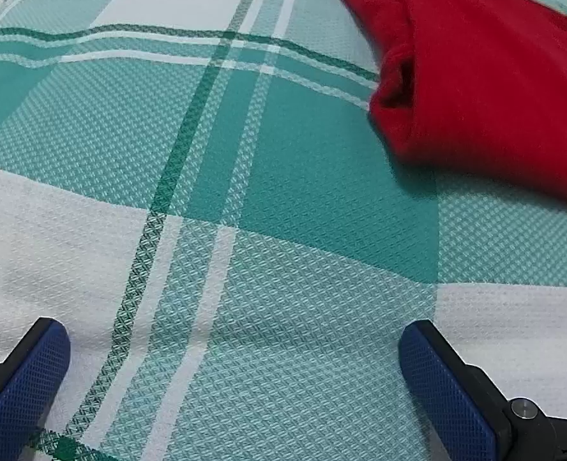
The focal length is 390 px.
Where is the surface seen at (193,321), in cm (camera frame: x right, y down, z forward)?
(-2.0, 2.1, 8.5)

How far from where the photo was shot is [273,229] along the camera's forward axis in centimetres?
10.3

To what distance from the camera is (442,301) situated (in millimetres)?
100

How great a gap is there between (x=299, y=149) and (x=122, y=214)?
0.188 feet

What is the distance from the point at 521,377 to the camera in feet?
0.29

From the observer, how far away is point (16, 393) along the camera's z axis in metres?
0.06

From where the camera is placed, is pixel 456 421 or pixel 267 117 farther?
pixel 267 117

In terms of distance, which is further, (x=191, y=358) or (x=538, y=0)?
(x=538, y=0)

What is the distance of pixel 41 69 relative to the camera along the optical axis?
13.7 centimetres

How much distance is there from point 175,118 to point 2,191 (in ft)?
0.20

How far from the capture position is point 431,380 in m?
0.08

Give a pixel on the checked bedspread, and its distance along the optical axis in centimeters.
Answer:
(124, 122), 12.0 centimeters

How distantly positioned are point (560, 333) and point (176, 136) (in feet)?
0.45

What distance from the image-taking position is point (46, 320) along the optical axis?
7.8 centimetres

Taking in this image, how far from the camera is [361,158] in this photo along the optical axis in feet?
0.41

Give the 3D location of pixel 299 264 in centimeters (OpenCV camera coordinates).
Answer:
(0.4, 0.8, 9.8)

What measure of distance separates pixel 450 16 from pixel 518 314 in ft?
0.50

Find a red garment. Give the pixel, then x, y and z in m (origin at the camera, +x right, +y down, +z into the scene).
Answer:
(520,70), at (0.121, -0.077, 0.160)

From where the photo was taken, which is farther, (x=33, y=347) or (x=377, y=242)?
(x=377, y=242)
